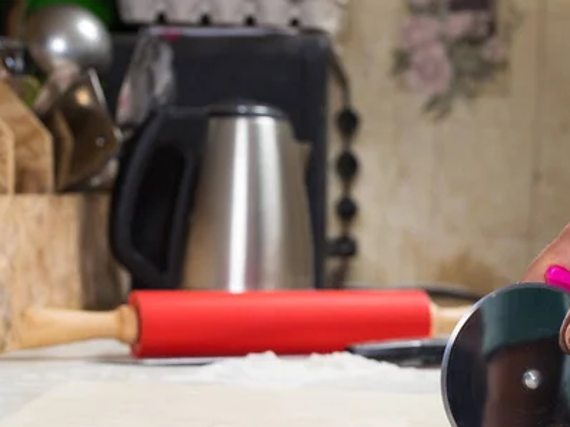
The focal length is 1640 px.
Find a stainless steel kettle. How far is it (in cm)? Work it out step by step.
Location: (218, 202)
Endpoints: (116, 188), (308, 214)
Size in pixels = √((308 − 116)² + (214 − 188)²) = 194 px
Physical size ≈ 17.9 cm
Depth = focal length × physical size / size in pixels = 1640 × 17.9 / 194 = 151.3 cm
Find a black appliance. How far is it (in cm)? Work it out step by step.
Location: (234, 80)
Endpoints: (133, 238), (325, 35)
Size in pixels = √((325 − 133)² + (238 − 35)²) = 279 px
Physical size ≈ 28.5 cm
Depth = focal length × physical size / size in pixels = 1640 × 28.5 / 279 = 167.5 cm
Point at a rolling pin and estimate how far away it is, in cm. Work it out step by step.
Location: (242, 324)
Endpoints: (15, 333), (466, 311)
Size in pixels = √((466 − 15)² + (333 − 311)²) = 452 px
Physical size ≈ 36.1 cm
Depth = focal length × physical size / size in pixels = 1640 × 36.1 / 452 = 131.0 cm
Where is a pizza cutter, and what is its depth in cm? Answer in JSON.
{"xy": [529, 377], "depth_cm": 96.3}
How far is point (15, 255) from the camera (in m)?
1.341
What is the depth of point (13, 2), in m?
1.789
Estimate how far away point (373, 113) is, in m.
1.879
